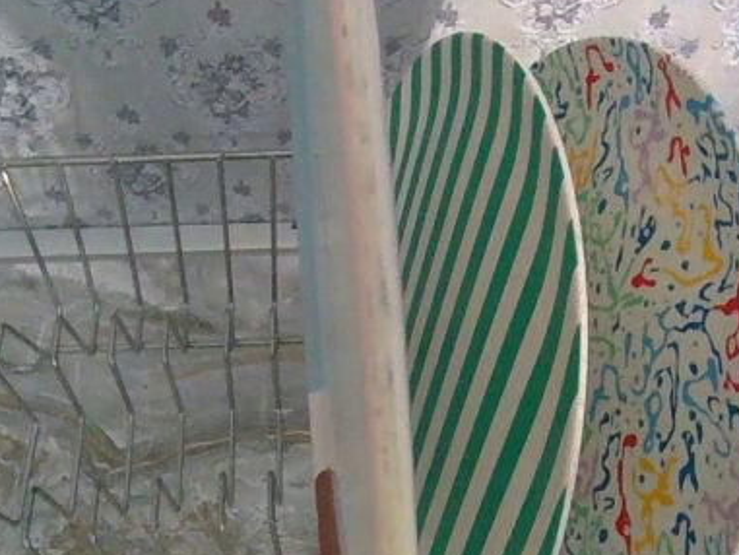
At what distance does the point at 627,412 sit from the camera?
258 millimetres

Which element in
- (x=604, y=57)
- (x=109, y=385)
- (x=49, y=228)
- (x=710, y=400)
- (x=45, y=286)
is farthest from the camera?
(x=49, y=228)

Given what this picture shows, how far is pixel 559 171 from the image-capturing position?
20.2cm

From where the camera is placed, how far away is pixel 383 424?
0.062 m

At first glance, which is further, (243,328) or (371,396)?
(243,328)

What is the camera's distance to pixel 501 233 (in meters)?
0.238

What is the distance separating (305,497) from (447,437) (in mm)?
164

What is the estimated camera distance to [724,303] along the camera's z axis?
0.725 feet

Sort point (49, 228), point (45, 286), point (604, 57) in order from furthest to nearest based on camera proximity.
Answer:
point (49, 228) > point (45, 286) > point (604, 57)

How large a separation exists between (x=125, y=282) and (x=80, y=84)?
0.389 ft

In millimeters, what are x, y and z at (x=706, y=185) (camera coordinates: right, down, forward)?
(104, -28, 232)

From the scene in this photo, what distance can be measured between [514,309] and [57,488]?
0.943ft

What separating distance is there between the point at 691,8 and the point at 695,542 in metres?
0.301

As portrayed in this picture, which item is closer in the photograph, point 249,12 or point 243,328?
point 249,12

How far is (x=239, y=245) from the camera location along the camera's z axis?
489 millimetres

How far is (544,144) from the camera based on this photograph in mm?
213

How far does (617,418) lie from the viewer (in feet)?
0.863

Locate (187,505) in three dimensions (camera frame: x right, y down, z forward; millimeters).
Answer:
(-95, 120, 392)

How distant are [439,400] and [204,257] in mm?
257

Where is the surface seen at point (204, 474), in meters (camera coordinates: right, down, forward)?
(-0.088, 0.106, 0.402)

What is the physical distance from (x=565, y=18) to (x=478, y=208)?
0.200 m

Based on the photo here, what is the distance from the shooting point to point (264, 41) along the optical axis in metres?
0.405
